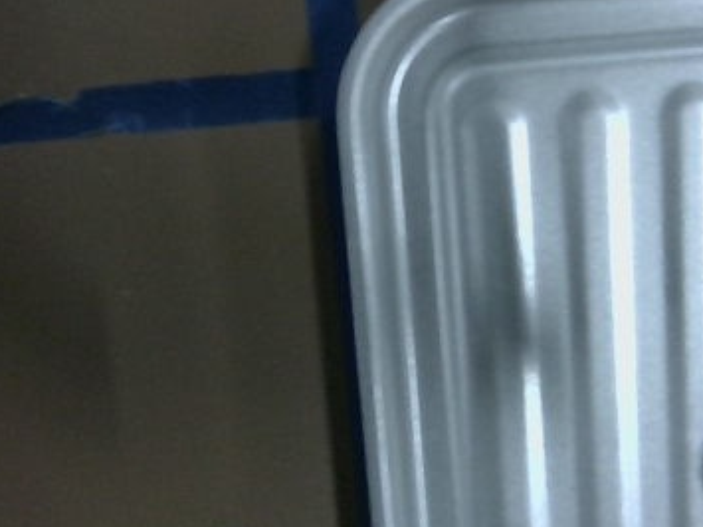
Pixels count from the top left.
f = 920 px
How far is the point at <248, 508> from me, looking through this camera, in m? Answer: 0.206 m from the camera.
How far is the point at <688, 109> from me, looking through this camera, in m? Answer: It's 0.177 m away.
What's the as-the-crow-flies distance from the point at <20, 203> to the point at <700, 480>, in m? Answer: Roughly 0.153 m.
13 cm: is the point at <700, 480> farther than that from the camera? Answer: Yes.
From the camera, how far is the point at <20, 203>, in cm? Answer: Somewhere near 19.6 cm.
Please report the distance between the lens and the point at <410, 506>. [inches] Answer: Maybe 7.8 in.
